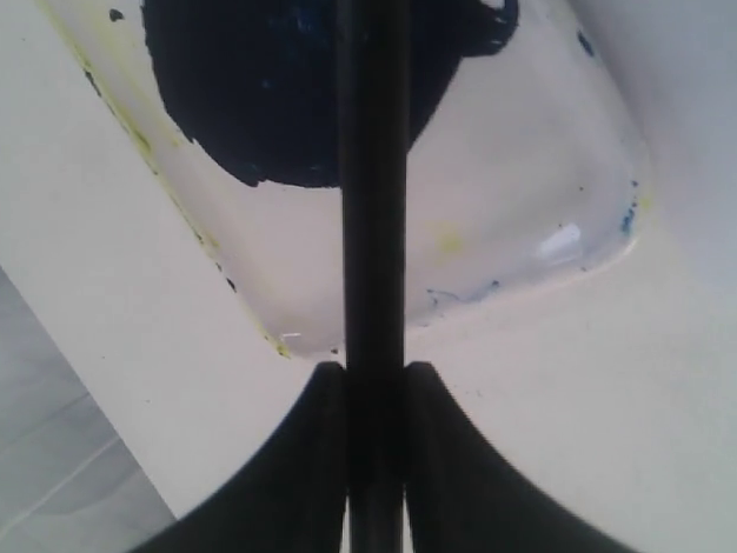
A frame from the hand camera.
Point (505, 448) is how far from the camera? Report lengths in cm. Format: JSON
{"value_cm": 24.3}
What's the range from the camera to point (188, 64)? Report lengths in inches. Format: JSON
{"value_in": 9.3}
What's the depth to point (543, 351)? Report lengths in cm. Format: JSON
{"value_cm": 20.9}
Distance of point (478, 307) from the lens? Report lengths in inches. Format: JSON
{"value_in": 7.9}
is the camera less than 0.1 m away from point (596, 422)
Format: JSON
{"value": false}
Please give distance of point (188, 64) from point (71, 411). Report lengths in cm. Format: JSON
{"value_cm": 41.1}
